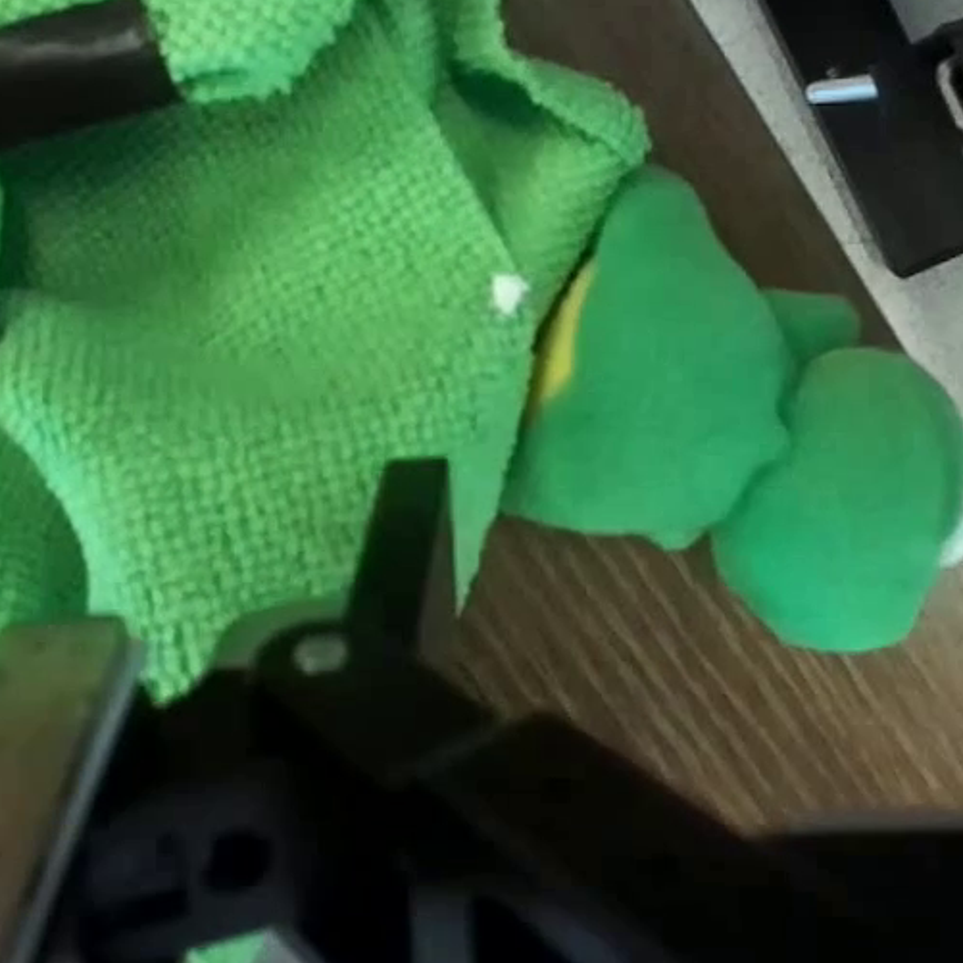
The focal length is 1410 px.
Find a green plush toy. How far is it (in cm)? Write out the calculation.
Pixel: (725, 427)
Edge pixels: (549, 324), (958, 516)
Size in pixels = √((958 - 549)² + (516 - 324)²) = 452 px
Real size ≈ 6.6 cm
Depth = focal length × real size / size in pixels = 1410 × 6.6 / 452 = 20.6 cm
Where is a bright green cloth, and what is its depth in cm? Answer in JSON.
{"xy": [58, 370], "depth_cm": 18.5}
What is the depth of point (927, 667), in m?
0.231
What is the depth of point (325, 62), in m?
0.203
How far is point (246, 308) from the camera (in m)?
0.199
